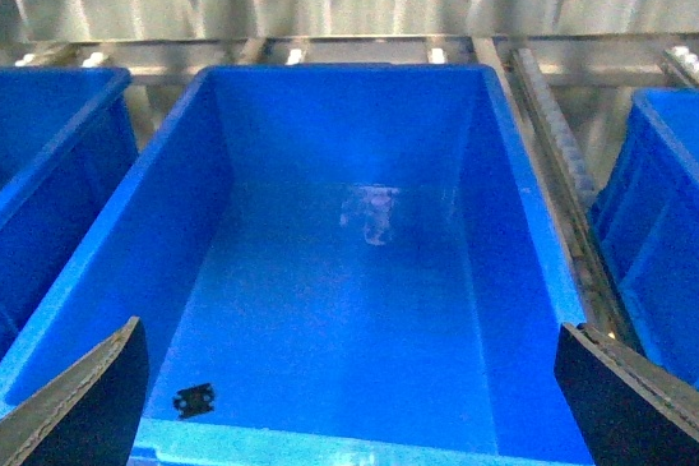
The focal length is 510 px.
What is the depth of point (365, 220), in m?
0.68
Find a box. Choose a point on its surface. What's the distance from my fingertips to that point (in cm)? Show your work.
Where the fingertips would meet: pixel (348, 341), depth ~ 10.0 cm
Box: pixel (385, 457), depth ~ 24.4 cm
Forward = object depth - fingertip depth = 24.4 - 10.0 = 14.4 cm
Right of the fingertips ~ 2.9 cm
Down from the fingertips ~ 8.9 cm
Straight-line distance = sqrt(forward**2 + right**2 + down**2) = sqrt(14.4**2 + 2.9**2 + 8.9**2) = 17.2 cm
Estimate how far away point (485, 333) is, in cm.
50.4
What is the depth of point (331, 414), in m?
0.45
